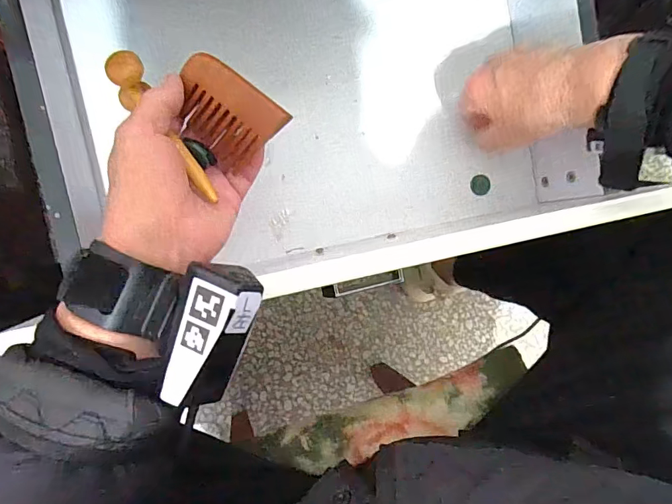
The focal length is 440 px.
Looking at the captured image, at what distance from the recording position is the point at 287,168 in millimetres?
398

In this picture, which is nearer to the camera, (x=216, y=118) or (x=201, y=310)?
(x=201, y=310)

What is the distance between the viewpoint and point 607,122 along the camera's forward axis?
0.284 meters

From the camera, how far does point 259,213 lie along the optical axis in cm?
38.8

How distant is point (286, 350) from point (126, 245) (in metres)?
0.542

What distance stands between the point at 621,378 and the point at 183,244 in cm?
36.1

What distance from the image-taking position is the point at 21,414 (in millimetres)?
178

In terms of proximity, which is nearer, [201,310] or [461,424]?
[201,310]

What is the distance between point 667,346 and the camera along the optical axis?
353mm

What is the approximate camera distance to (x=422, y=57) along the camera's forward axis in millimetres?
425

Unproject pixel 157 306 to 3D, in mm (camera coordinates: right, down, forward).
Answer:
(-88, 27, 208)

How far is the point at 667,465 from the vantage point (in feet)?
1.102

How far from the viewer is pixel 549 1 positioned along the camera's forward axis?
0.393m

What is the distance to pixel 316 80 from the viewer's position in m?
0.405

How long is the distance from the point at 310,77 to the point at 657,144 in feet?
0.876

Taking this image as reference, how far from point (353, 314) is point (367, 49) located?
443 mm

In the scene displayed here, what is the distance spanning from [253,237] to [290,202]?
0.048 meters

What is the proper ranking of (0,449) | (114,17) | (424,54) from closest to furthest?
1. (0,449)
2. (114,17)
3. (424,54)

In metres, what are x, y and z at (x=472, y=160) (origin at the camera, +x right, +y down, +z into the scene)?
(0.130, -0.088, 0.438)

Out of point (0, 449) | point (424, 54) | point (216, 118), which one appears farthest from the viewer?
point (424, 54)

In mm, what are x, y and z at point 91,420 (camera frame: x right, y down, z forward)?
(-108, 74, 183)

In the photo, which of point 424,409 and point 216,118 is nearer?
point 216,118

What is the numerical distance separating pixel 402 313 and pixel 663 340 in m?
0.434
